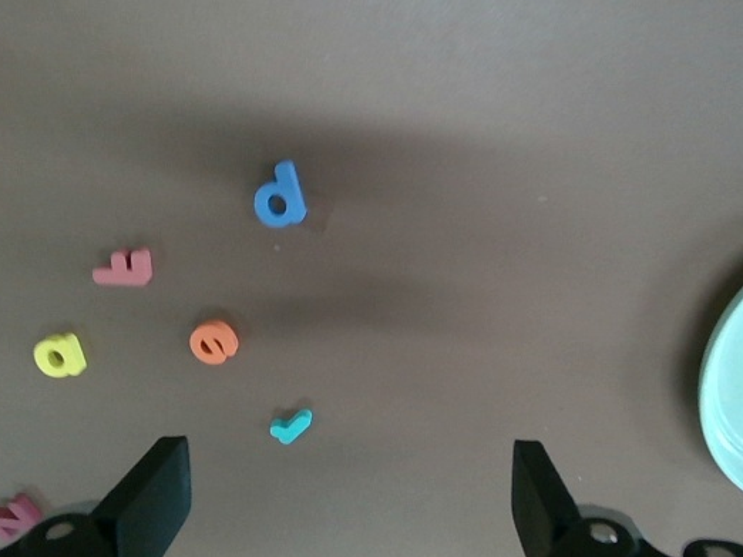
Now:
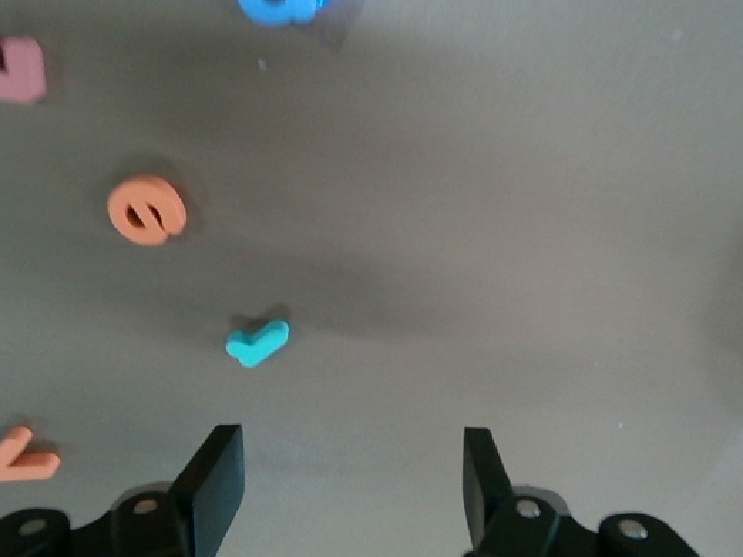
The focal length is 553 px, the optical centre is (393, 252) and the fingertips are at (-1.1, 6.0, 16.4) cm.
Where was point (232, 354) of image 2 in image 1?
[274, 435]
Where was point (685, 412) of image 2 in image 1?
[631, 463]
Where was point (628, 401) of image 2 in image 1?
[580, 456]
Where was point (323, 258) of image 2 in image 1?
[330, 364]
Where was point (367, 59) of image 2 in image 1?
[341, 238]
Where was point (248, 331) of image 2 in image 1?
[284, 418]
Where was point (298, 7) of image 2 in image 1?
[293, 215]
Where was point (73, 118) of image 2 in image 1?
[168, 291]
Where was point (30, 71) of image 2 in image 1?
[144, 268]
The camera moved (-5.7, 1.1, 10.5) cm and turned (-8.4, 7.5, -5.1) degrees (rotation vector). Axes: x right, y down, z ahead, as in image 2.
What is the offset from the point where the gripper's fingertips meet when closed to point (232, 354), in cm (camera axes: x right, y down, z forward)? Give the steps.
Match in image 1: (274, 435)
Lens distortion: small
With the camera's turn undone = (274, 435) rotated by (8.4, -7.5, 5.1) degrees = (189, 339)
Shift in x = 189 − 232 = -43 px
Pixels from centre = 189 − 393 = -204 px
Depth = (focal length × move right − pixels from centre × move ahead) / shift = (553 × (-5.7) − (-204) × 10.5) / (-43) = (-3152.1 − (-2142)) / (-43) = -1010.1 / (-43) = 23.5 cm
Right of the camera = (x − centre x) × depth / focal length = (232 − 393) × 23.5 / 553 = -6.8 cm
Down from the camera = (y − centre y) × depth / focal length = (354 − 252) × 23.5 / 553 = 4.3 cm
From the fingertips = (right, down, depth) − fingertips = (-6.8, 4.3, 23.5) − (-1.1, 6.0, 16.4) = (-5.7, -1.7, 7.1) cm
Between the fingers? no
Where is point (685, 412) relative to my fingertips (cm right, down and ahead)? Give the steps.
Match in image 1: (631, 463)
Lens distortion: small
With the camera's turn undone = (631, 463) rotated by (8.4, -7.5, 5.1) degrees = (527, 383)
Shift in x = 527 − 685 = -158 px
Pixels from centre = 527 − 393 = 134 px
Depth = (focal length × move right − pixels from centre × move ahead) / shift = (553 × (-5.7) − 134 × 10.5) / (-158) = (-3152.1 − 1407) / (-158) = -4559.1 / (-158) = 28.9 cm
Right of the camera = (x − centre x) × depth / focal length = (685 − 393) × 28.9 / 553 = 15.3 cm
Down from the camera = (y − centre y) × depth / focal length = (412 − 252) × 28.9 / 553 = 8.4 cm
From the fingertips = (right, down, depth) − fingertips = (15.3, 8.4, 28.9) − (-1.1, 6.0, 16.4) = (16.4, 2.4, 12.5) cm
Between the fingers? no
